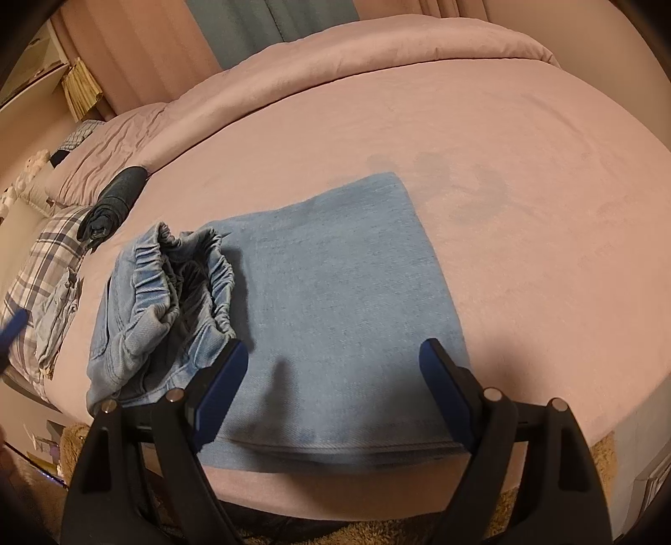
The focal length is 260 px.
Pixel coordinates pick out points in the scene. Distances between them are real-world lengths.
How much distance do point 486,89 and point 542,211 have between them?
11.74 inches

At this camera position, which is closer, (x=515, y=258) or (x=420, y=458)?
(x=420, y=458)

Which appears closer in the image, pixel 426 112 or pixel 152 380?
pixel 152 380

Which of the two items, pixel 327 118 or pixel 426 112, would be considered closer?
pixel 426 112

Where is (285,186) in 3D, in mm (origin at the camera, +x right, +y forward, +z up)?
(-53, 263, 93)

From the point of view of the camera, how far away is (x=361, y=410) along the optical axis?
0.11 metres

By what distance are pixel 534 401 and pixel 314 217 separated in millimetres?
189

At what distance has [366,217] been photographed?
178mm

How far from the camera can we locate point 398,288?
147 mm

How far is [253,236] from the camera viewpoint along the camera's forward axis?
0.652 feet

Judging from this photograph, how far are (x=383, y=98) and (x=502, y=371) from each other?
40.5cm

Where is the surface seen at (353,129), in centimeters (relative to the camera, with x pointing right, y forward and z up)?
(2.4, 29.7, 18.7)

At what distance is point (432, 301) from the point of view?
13.7 cm

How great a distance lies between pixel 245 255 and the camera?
192mm

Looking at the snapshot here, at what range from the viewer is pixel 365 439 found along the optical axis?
0.10 metres

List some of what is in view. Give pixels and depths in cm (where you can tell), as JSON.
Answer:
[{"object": "dark rolled garment", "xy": [113, 206]}, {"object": "folded pants", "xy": [336, 294], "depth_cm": 15.6}]

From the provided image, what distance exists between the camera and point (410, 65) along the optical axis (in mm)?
432

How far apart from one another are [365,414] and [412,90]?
0.45 m
